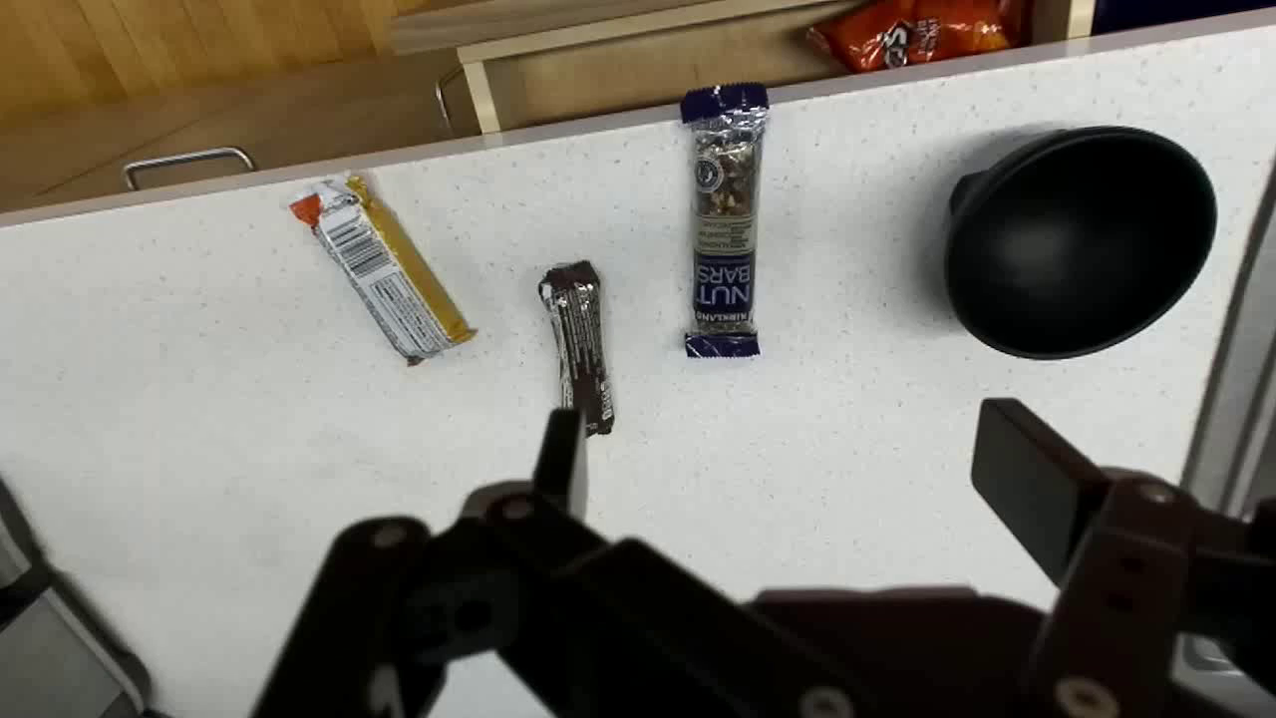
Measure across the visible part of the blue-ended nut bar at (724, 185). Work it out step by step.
Actual size: about 15.8 cm
Edge pixels: (724, 85), (724, 357)
Size in pixels = 357 - 85 = 272 px
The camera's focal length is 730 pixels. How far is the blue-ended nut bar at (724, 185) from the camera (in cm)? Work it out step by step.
Distance = focal length * actual size / size in pixels = 730 * 15.8 / 272 = 42.4 cm
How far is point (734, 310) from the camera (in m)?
0.432
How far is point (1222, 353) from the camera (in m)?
0.447
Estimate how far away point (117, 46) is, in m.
1.222
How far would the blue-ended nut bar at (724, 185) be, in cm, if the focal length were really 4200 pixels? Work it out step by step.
Distance = focal length * actual size / size in pixels = 4200 * 15.8 / 272 = 244.0 cm
